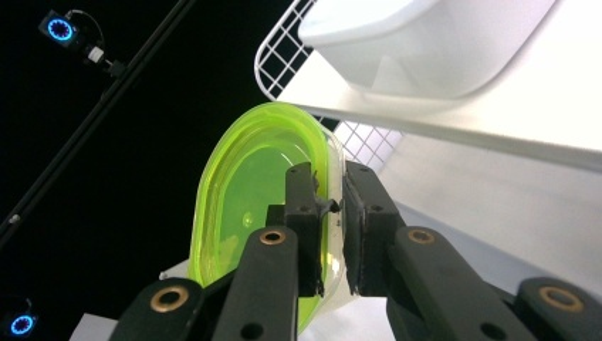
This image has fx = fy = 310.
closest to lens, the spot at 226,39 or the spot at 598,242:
The spot at 598,242
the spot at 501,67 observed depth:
14.1cm
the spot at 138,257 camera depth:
117.1cm
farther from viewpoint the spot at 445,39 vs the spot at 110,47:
The spot at 110,47
